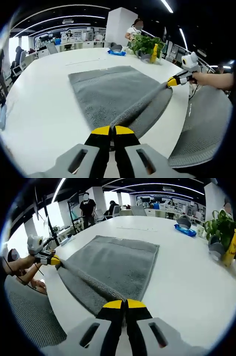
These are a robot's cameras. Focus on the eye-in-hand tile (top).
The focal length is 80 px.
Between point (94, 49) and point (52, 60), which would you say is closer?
point (52, 60)

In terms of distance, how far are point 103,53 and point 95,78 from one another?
470 millimetres

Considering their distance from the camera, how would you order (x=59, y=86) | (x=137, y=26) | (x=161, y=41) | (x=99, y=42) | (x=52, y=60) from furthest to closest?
(x=99, y=42), (x=137, y=26), (x=161, y=41), (x=52, y=60), (x=59, y=86)

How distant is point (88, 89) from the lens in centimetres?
22.6

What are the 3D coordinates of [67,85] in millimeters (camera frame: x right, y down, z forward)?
(-164, -15, 234)

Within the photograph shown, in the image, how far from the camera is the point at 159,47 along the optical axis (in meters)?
0.638

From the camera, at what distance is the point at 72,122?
138 mm

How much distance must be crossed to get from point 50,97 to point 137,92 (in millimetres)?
280

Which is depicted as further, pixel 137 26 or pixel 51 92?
pixel 137 26

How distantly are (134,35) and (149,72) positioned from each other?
1.530 m

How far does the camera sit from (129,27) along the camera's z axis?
8.739 ft

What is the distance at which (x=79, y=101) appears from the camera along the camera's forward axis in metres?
0.187

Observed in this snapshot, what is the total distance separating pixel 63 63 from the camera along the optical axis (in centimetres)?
39.1

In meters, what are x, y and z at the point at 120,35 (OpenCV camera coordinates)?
(0.226, -2.296, 2.755)

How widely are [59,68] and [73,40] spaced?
3035 mm

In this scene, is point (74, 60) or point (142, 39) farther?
point (142, 39)

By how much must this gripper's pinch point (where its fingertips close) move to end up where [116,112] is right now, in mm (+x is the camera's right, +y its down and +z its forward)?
(5, 0, 51)

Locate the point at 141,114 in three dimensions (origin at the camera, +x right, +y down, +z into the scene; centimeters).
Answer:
(5.9, 5.4, 16.4)

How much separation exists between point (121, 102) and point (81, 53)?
67.6cm

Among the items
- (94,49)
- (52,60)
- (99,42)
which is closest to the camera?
(52,60)

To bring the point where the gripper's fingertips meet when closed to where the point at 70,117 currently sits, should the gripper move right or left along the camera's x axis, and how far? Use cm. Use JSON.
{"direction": "left", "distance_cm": 9.8}

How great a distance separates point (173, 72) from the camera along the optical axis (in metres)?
0.604

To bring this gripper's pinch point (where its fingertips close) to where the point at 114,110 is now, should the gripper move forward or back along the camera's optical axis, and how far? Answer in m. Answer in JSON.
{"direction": "forward", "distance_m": 0.054}

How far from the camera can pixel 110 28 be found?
2.873 m

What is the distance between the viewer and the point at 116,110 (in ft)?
0.585

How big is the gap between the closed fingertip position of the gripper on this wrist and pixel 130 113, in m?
0.038

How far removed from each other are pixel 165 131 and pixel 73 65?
487mm
